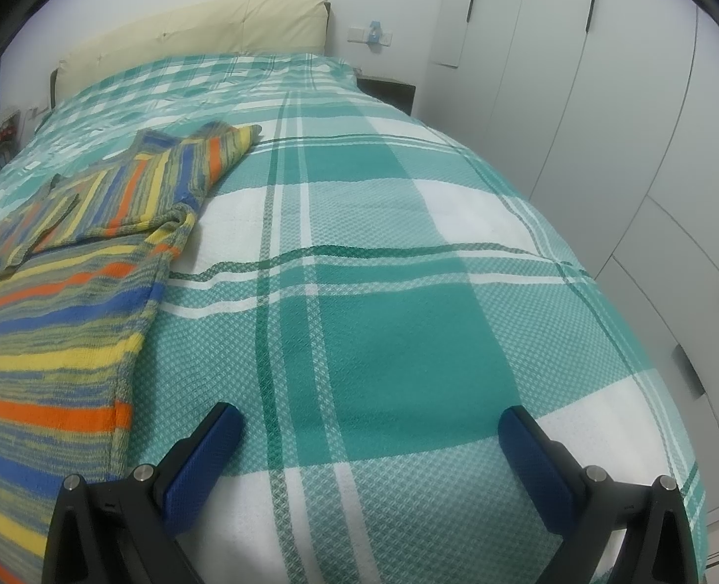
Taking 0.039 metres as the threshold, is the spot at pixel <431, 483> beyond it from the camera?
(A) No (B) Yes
(B) Yes
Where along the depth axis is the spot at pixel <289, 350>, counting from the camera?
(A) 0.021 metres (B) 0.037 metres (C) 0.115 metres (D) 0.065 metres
(C) 0.115 metres
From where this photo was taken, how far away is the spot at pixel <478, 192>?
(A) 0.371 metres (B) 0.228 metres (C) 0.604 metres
(B) 0.228 metres
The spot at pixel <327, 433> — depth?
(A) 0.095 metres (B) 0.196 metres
(A) 0.095 metres
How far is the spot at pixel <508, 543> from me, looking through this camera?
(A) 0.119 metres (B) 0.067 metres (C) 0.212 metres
(B) 0.067 metres
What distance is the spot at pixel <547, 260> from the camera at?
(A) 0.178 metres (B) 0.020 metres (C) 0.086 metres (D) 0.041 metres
(A) 0.178 metres
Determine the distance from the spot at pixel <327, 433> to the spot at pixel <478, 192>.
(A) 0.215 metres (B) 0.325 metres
(A) 0.215 metres
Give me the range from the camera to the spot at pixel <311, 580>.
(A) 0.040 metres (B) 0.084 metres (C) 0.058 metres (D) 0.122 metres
(C) 0.058 metres
